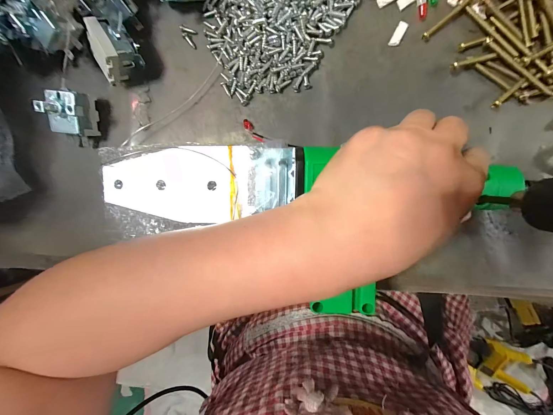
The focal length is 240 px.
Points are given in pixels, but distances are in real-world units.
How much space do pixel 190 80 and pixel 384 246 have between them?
0.680 ft

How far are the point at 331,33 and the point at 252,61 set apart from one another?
66 millimetres

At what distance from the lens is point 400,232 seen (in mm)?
115

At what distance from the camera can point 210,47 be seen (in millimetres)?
205

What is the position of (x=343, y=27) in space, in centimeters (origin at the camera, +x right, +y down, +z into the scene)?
(5.3, -14.2, 19.2)

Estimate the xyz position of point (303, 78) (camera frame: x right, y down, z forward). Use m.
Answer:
(0.022, -0.107, 0.199)

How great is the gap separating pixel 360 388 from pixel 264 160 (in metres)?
0.177

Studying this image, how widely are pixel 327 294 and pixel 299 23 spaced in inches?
7.89

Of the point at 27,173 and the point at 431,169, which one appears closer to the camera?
the point at 431,169

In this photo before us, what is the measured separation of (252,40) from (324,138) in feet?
0.322

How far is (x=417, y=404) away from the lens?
163mm

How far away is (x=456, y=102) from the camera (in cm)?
19.1

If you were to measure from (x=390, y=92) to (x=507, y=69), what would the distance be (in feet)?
0.266

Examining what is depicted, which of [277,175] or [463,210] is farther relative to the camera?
[277,175]

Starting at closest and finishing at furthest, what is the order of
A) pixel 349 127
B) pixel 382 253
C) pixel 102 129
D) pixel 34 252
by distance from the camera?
pixel 382 253 < pixel 349 127 < pixel 102 129 < pixel 34 252

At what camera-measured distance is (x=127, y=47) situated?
0.617 feet

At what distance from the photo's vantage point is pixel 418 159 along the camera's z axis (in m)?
0.120

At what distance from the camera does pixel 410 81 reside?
0.631ft

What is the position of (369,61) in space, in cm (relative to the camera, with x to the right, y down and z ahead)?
(7.6, -11.8, 19.6)

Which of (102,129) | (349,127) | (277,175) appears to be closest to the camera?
(277,175)

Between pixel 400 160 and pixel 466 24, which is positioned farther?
pixel 466 24

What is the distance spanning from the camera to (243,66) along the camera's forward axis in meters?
0.205

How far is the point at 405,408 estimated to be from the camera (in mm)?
155
